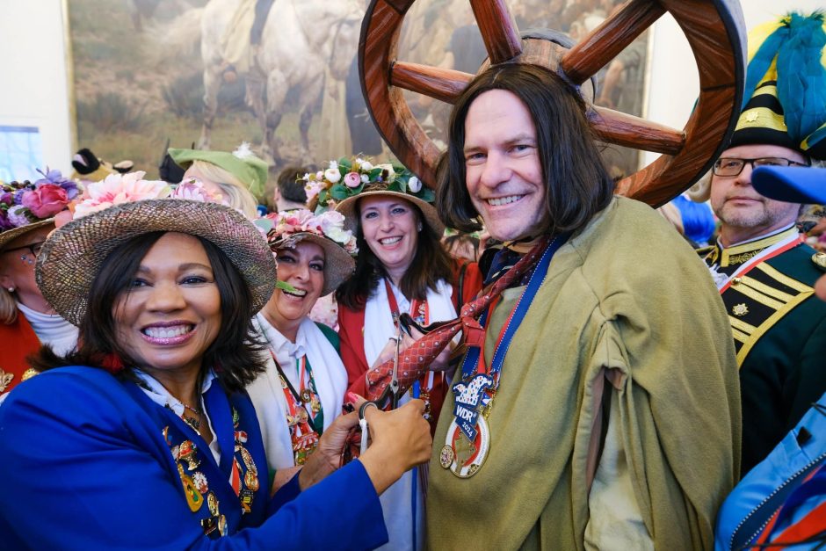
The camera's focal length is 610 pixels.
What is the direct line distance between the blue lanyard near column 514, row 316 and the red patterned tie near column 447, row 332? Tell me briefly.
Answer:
Roughly 5.6 inches.
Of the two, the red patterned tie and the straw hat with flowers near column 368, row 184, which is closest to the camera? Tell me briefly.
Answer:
The red patterned tie.
